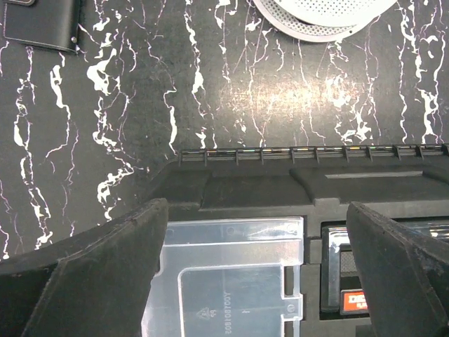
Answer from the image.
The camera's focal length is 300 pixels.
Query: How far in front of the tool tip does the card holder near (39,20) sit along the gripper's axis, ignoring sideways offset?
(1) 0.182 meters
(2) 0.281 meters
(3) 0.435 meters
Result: (2) 0.281 meters
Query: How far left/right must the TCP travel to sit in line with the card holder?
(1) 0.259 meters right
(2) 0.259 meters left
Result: (2) 0.259 meters left
